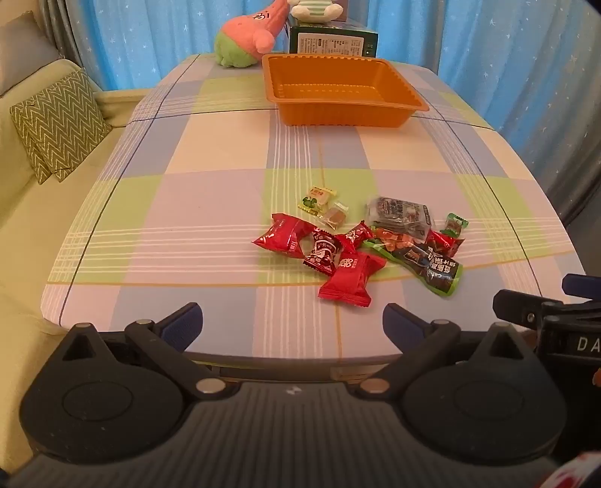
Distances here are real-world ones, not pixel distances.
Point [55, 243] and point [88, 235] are 59.5 cm apart.
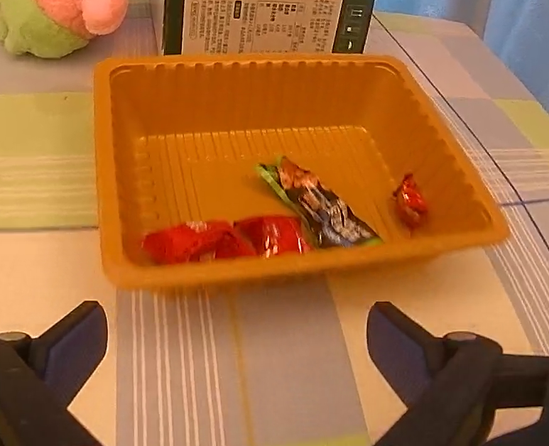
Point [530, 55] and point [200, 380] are 84.1 cm apart.
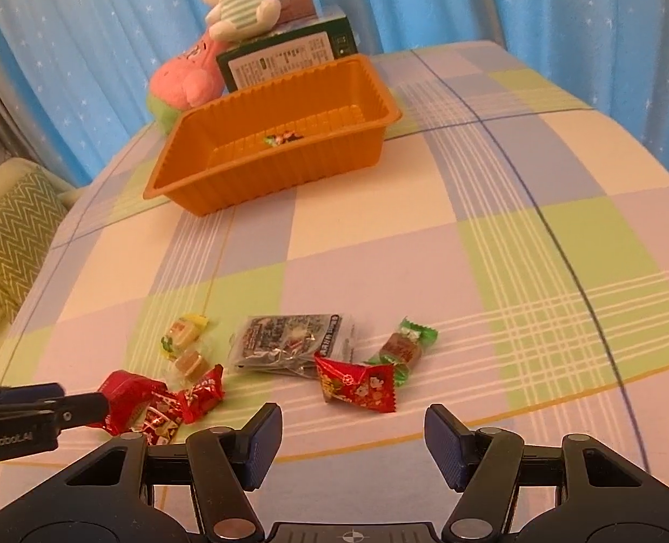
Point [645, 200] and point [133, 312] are 48.5 cm apart.
